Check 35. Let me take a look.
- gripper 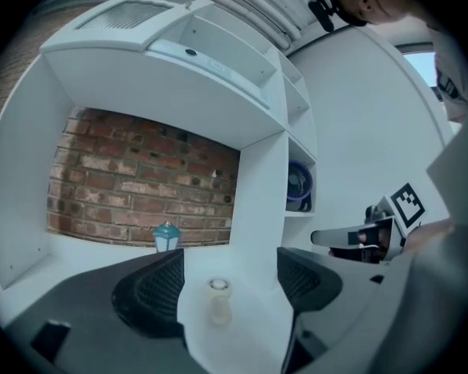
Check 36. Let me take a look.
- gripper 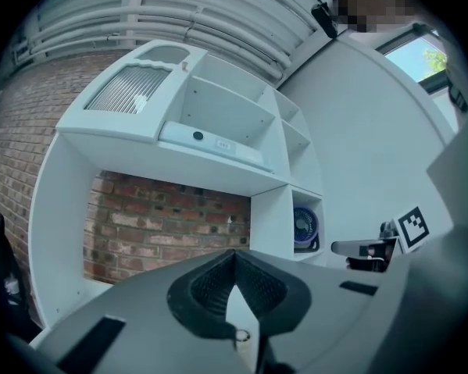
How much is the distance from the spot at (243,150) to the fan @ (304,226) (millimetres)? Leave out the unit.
378
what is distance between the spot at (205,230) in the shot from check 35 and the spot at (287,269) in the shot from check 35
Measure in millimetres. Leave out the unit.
502
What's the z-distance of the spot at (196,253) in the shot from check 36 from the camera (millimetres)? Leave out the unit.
489
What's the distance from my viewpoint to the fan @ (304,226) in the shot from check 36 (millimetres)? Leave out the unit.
420
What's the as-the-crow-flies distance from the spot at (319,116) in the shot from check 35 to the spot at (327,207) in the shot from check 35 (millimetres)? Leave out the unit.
568
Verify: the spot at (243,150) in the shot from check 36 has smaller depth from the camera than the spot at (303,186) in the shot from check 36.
yes
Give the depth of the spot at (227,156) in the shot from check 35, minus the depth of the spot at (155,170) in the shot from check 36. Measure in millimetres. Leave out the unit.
255
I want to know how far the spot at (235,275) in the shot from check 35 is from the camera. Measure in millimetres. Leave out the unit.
384
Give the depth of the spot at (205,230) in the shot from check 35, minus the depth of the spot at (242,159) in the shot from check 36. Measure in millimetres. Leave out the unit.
196
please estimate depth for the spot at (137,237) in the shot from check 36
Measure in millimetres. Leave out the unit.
390
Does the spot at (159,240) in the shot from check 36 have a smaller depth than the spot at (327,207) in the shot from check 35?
yes
